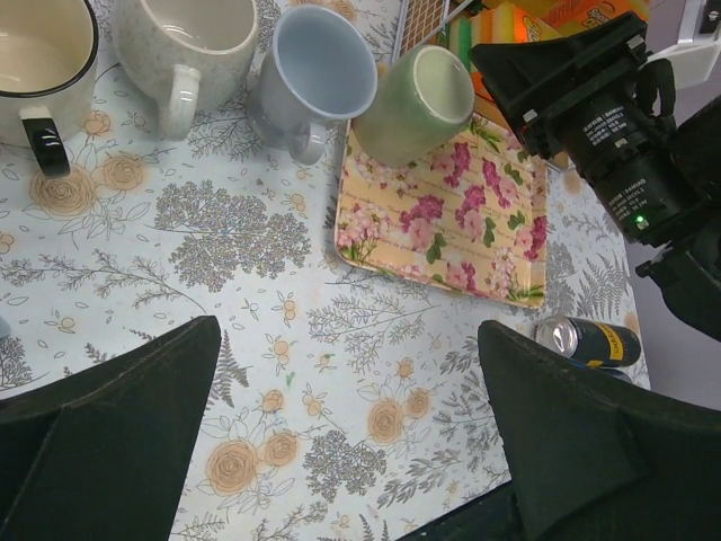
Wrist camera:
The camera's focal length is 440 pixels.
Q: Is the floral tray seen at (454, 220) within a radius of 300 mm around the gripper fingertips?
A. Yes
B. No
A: B
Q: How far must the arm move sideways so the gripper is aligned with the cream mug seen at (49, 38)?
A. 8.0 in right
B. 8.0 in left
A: B
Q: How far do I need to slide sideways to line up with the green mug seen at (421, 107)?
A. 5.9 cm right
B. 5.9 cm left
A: A
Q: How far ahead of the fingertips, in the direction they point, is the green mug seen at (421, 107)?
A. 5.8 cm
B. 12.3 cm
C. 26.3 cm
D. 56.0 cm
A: C
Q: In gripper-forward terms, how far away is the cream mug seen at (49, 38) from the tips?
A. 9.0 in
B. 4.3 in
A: A
